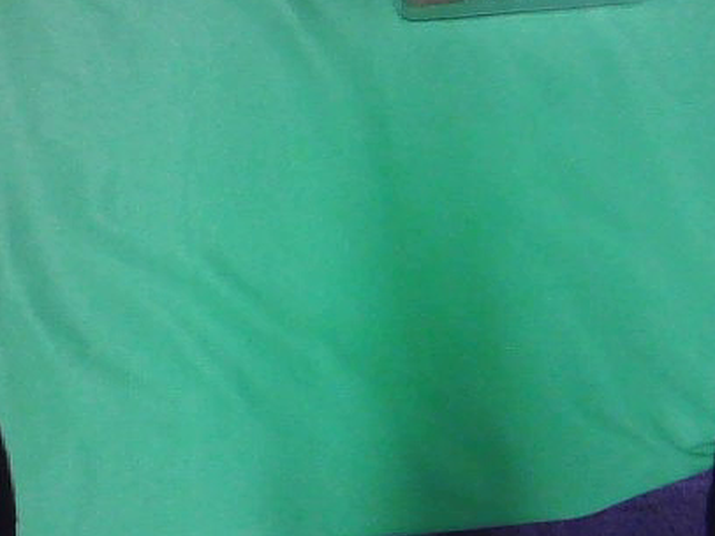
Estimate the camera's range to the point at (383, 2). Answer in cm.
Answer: 41.2
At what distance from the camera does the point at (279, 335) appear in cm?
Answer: 37.7
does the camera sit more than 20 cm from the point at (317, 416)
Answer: Yes
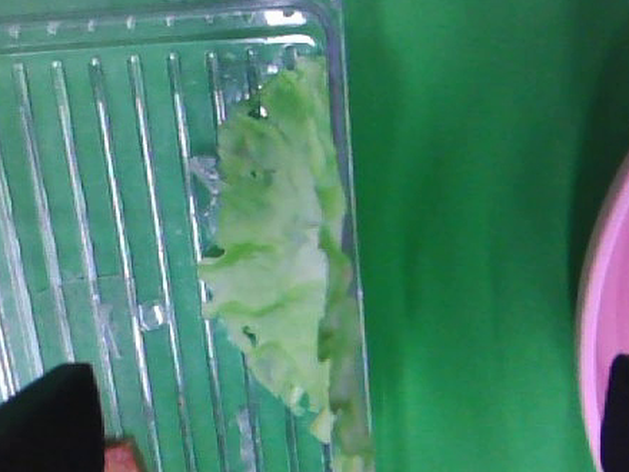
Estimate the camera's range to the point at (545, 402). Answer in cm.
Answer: 21.3
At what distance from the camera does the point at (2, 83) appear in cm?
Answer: 20.5
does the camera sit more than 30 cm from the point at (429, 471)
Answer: No
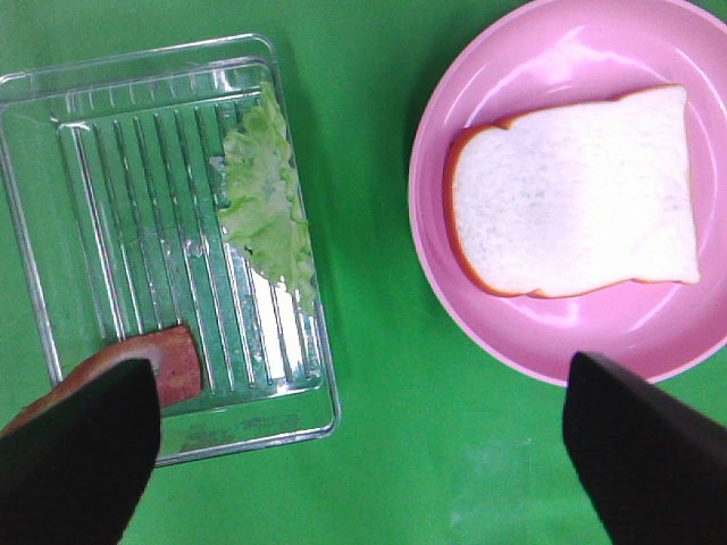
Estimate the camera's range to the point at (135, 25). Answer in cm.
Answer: 30.5
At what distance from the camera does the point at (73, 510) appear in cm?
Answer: 8.7
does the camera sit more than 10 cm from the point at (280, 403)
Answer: Yes
